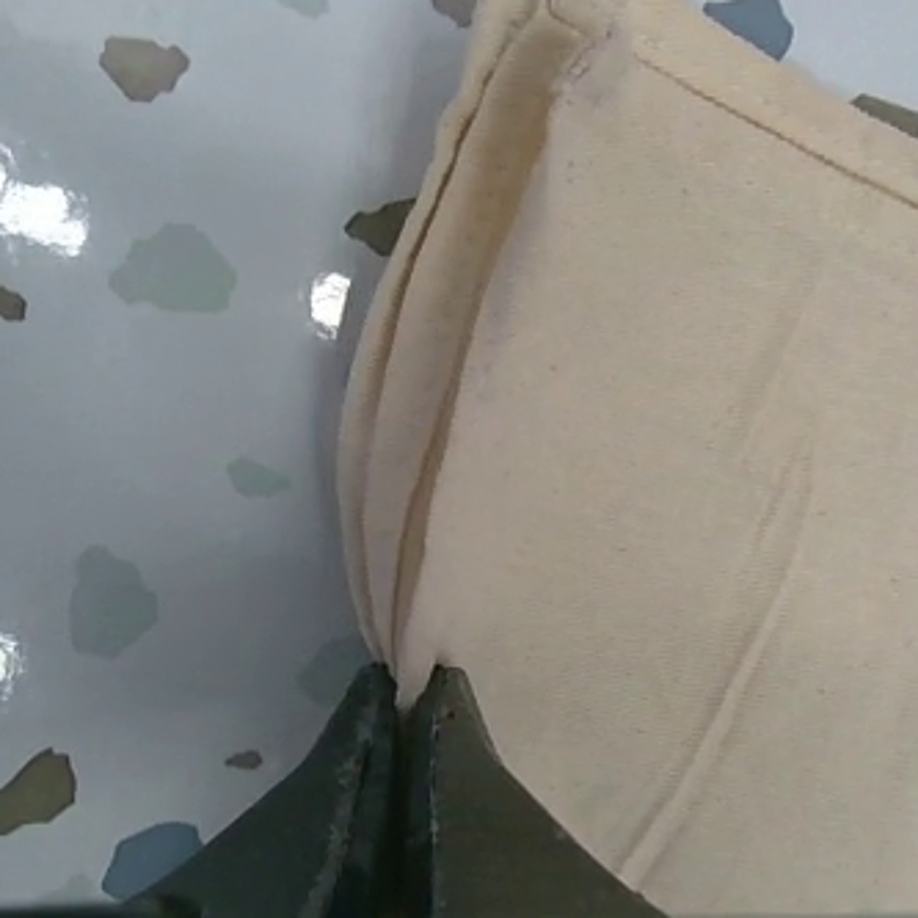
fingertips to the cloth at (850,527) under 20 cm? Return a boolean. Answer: True
